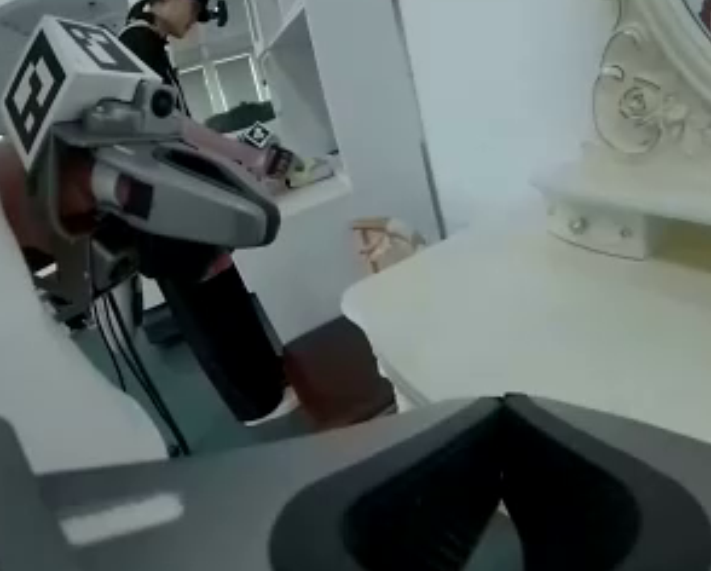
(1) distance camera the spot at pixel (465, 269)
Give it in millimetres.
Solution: 516 millimetres
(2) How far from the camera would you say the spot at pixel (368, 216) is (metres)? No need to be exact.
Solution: 1.10 metres
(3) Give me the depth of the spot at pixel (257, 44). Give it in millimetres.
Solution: 1534 millimetres
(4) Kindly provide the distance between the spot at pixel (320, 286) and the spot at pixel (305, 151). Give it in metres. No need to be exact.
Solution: 0.79 metres
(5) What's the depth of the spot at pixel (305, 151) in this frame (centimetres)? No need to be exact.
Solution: 164 centimetres
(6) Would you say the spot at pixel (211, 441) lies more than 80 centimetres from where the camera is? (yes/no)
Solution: Yes
